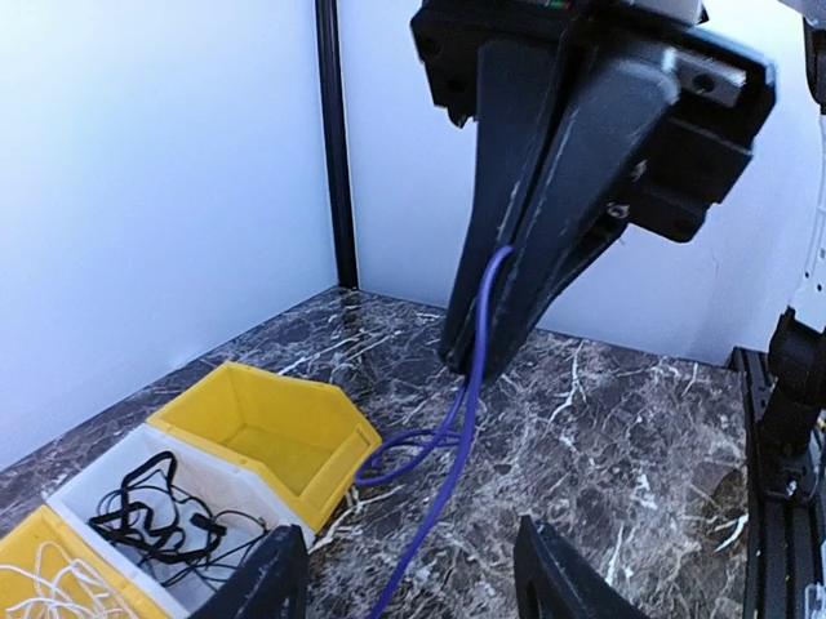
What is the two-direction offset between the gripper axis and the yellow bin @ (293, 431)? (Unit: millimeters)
left by 114 mm, then down by 198 mm

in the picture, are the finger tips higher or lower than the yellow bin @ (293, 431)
lower

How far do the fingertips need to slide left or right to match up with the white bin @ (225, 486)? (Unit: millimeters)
left by 138 mm

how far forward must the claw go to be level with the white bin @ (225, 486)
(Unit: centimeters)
15.8 cm

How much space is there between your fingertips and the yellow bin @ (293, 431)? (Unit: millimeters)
361 mm

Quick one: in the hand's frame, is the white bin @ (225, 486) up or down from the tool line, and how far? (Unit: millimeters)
down by 157 mm

